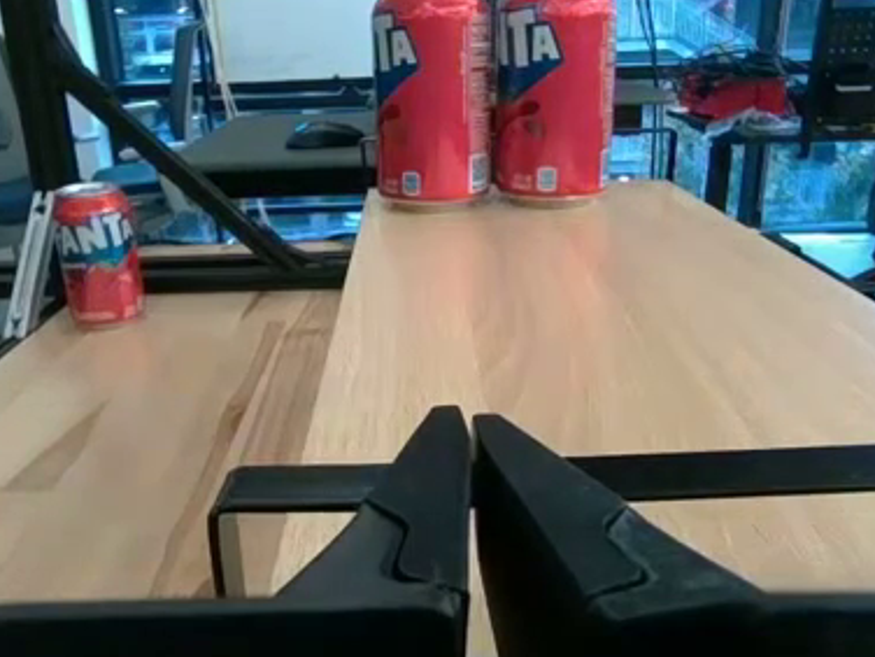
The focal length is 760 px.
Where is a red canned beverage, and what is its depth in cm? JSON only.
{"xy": [555, 22], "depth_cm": 38.7}
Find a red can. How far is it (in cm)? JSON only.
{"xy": [96, 248], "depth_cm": 67.2}
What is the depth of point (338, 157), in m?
1.189
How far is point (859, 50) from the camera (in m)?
1.854
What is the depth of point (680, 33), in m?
3.248
